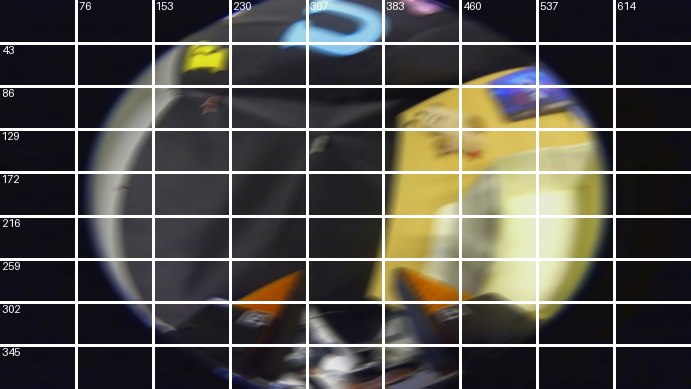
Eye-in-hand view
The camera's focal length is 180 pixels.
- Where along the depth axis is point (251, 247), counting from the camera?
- 67.8 cm
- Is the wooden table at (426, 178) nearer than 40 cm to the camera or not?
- no
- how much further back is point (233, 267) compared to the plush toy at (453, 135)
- 26.1 cm
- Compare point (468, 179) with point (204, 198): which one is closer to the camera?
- point (468, 179)
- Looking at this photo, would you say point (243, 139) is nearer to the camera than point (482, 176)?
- no
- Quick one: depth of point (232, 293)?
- 59.2 cm
